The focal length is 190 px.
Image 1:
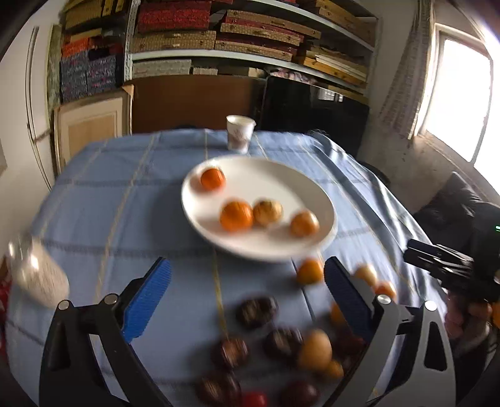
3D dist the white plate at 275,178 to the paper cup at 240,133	15.3 cm.
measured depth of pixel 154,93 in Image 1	96.0 cm.
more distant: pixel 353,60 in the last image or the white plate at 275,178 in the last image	Pixel 353,60 in the last image.
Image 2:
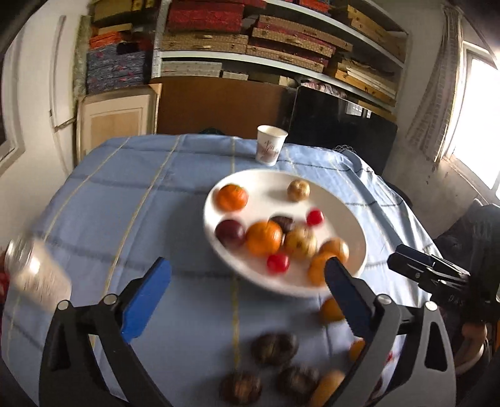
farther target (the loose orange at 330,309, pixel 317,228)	Pixel 317,228.
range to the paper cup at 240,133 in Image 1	45.0 cm.
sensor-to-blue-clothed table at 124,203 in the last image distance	27.9 cm.
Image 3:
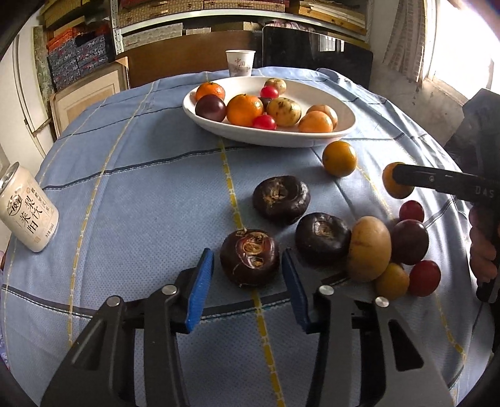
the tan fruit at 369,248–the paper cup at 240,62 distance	45.9 cm.
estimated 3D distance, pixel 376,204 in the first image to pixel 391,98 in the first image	137.8 cm.
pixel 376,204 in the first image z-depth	41.0 cm.
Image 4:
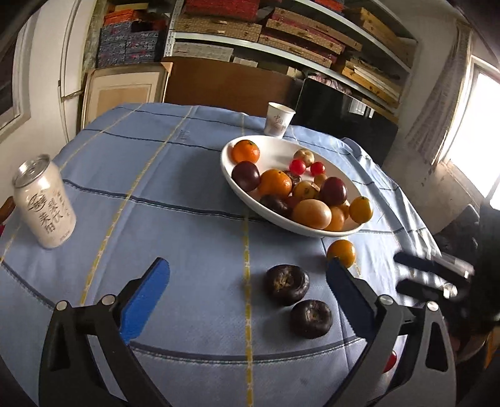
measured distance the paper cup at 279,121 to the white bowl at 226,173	28.5 cm.
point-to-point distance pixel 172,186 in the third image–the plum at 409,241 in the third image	21.8 cm.
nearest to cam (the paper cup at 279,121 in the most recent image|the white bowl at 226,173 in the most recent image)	The white bowl.
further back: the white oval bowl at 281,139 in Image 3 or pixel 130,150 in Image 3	Pixel 130,150 in Image 3.
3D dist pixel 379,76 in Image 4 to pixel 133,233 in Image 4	178.0 cm.
